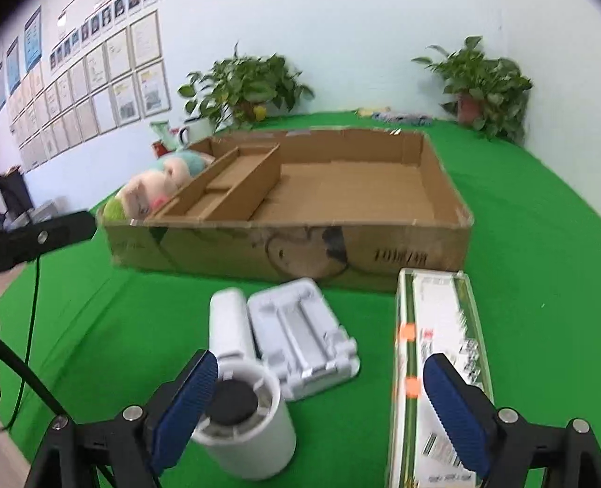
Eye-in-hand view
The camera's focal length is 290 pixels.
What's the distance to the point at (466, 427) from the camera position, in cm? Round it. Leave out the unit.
6
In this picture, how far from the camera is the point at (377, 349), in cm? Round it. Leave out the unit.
21
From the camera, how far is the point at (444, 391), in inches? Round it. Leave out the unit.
3
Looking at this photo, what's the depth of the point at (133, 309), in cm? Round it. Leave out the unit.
27
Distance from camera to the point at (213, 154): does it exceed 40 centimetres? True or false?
True
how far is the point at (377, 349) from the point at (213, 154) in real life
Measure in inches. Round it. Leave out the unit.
22
